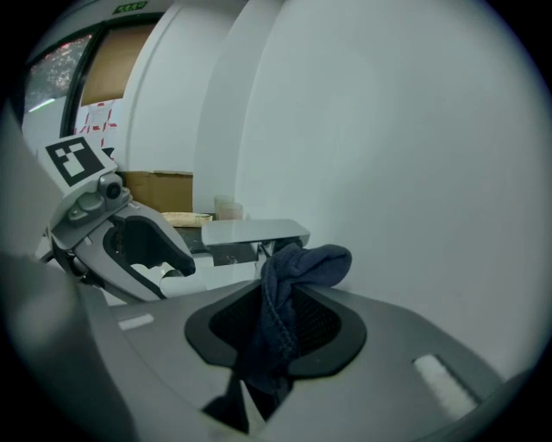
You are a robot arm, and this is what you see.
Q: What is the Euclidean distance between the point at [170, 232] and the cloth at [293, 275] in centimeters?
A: about 14.1 centimeters
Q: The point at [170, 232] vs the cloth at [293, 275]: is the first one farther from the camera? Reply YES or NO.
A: YES
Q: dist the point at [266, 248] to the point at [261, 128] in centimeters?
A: about 35.5 centimeters
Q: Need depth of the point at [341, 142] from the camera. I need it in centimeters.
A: about 13.2 centimeters
